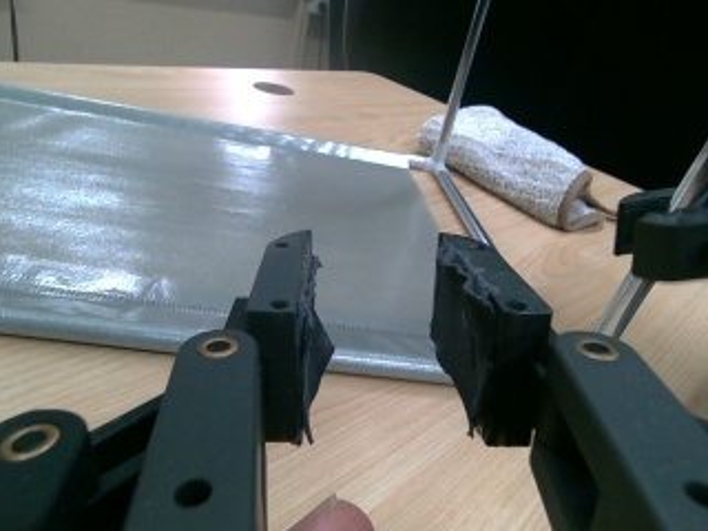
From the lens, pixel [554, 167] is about 0.407m away.
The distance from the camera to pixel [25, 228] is 0.235m.
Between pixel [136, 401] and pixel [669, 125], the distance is 1.008m.
